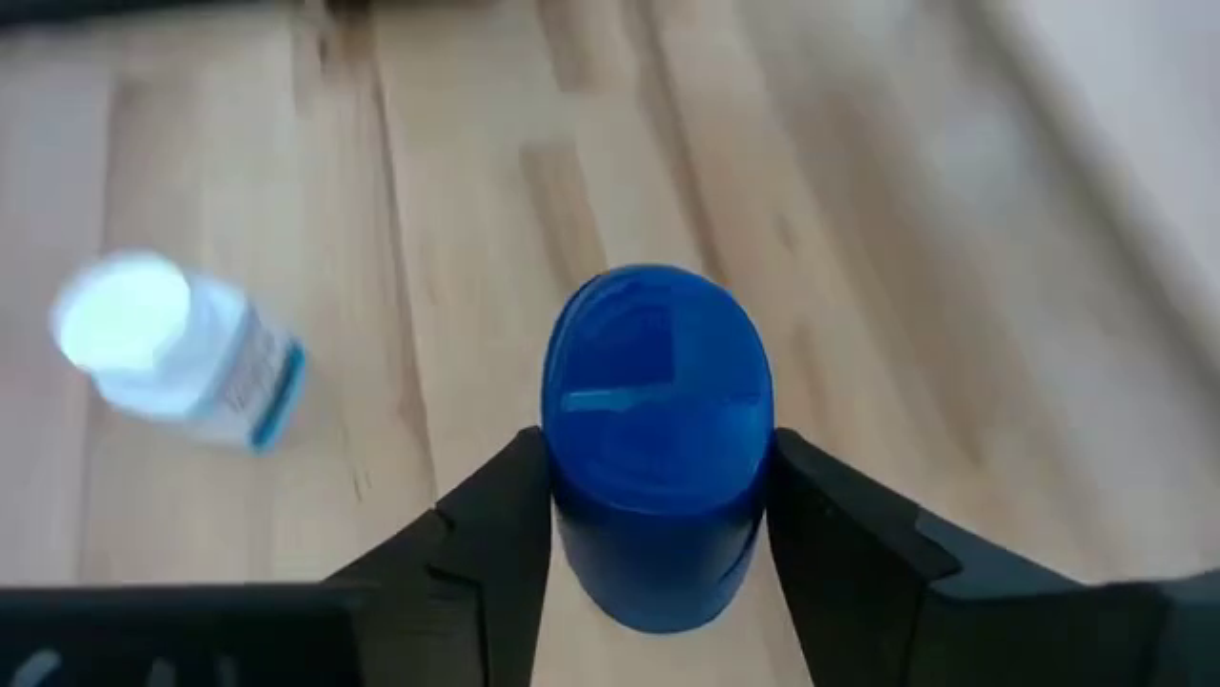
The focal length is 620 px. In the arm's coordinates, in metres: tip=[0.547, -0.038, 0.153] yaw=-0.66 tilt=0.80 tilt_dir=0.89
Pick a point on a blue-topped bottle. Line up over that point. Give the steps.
Blue-topped bottle: pixel (656, 449)
Where the gripper would land: (668, 452)
Error right in the picture ≈ -0.004 m
Error up in the picture ≈ -0.006 m
Picture right, in the arm's axes = (cos(yaw), sin(yaw)) = (cos(-0.66), sin(-0.66)) = (0.790, -0.613)
Picture up, in the arm's axes = (-sin(yaw), cos(yaw)) = (0.613, 0.790)
Move = error right · picture right + error up · picture up = -0.004 · (0.790, -0.613) + (-0.006) · (0.613, 0.790) = (-0.007, -0.002) m
Goal = tip + move = (0.547, -0.038) + (-0.007, -0.002) = (0.540, -0.040) m
Distance to move = √((-0.007)² + (-0.002)²) = 0.007 m
Lined up before moving (within 0.02 m)? 0.007 < 0.02, so yes
